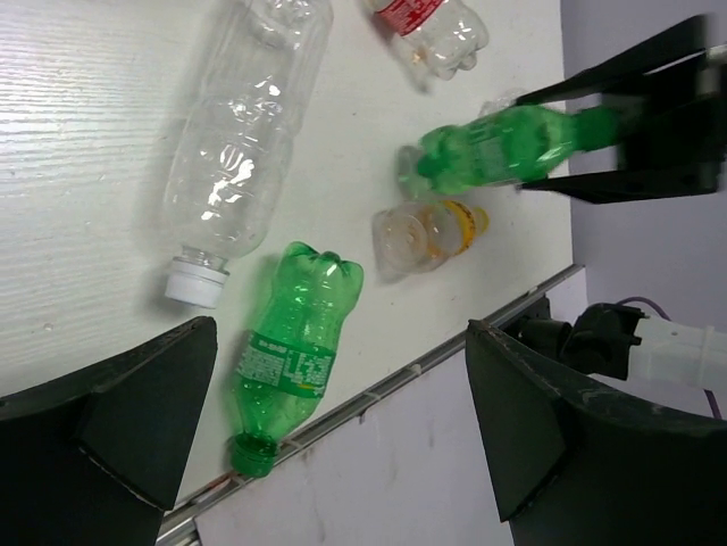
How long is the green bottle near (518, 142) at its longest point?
157 mm
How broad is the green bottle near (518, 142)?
58 mm
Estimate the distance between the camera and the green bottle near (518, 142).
335 mm
